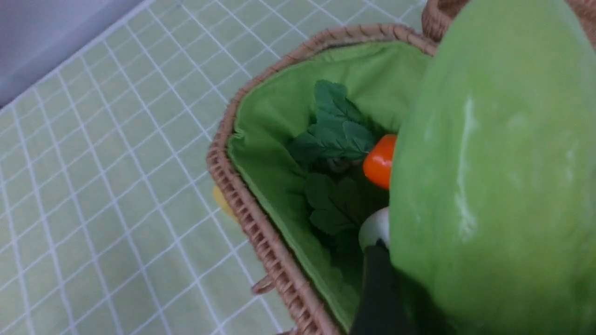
**Question:** What's the depth to the point at [238, 14]? I need it in millimetres. No need to be exact.
**Answer:** around 608 millimetres

**Question:** What is the depth value of the point at [16, 234]? I need it in millimetres. No need to be exact.
**Answer:** around 552 millimetres

**Question:** Range to the point at [239, 23]? I need it in millimetres. No need to be exact.
**Answer:** around 596 millimetres

**Question:** What's the z-distance of the point at [206, 284] from the camera? I need it in millimetres. No need to be exact.
**Answer:** around 403 millimetres

**Question:** What's the distance to the point at [23, 142] from the camera position? I need it in millimetres. No need to be exact.
**Answer:** around 653 millimetres

